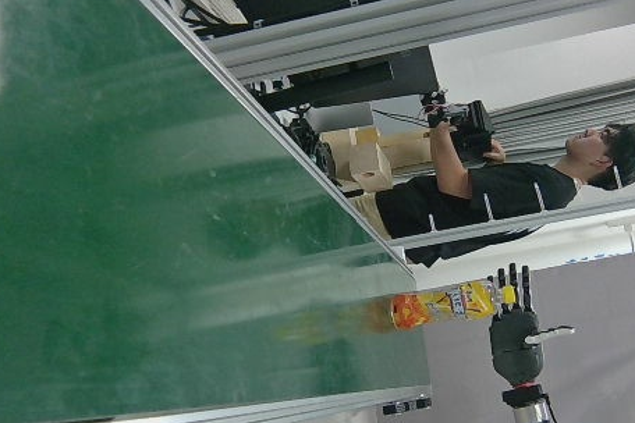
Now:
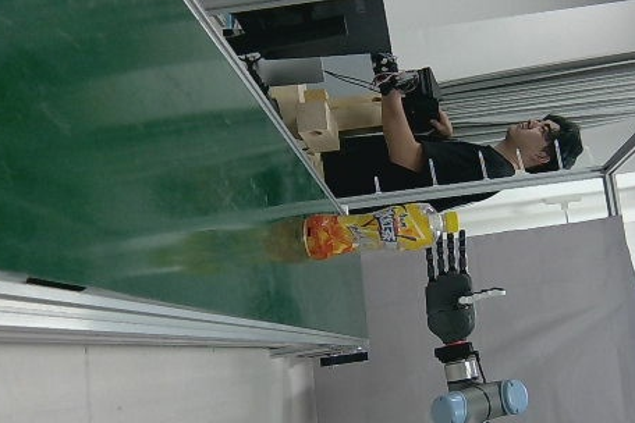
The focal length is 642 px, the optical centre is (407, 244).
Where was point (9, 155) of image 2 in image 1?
[25, 293]
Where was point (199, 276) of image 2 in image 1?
[244, 367]
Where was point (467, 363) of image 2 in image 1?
[536, 406]
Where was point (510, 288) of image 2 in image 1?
[578, 325]
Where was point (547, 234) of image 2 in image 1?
[612, 265]
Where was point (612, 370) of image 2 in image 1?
out of view
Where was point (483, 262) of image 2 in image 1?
[547, 296]
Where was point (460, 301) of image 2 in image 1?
[526, 340]
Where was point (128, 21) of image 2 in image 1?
[159, 117]
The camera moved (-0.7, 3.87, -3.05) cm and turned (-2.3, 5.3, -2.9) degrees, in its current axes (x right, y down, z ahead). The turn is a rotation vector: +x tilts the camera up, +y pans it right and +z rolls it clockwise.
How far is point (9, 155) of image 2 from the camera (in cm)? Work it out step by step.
In image 1: (25, 293)
Lens distortion: small
With the camera's turn undone = (25, 293) rotated by (2.3, -5.3, 2.9) degrees = (-61, 247)
Parallax in y = 247 - 155 = 92 px
Pixels from centre = 247 - 244 = 3 px
Depth = (focal length * move down - pixels from centre * move ahead) / parallax = (642 * 3.87 - 3 * (-3.05)) / 92 = (2484.54 - (-9.15)) / 92 = 2493.69 / 92 = 27.1 cm
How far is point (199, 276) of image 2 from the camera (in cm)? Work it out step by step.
In image 1: (244, 367)
Lens distortion: small
With the camera's turn undone = (244, 367) rotated by (2.3, -5.3, 2.9) degrees = (175, 334)
Parallax in y = 334 - 276 = 58 px
Pixels from centre = 334 - 244 = 90 px
Depth = (focal length * move down - pixels from centre * move ahead) / parallax = (642 * 3.87 - 90 * (-3.05)) / 58 = (2484.54 - (-274.5)) / 58 = 2759.04 / 58 = 47.6 cm
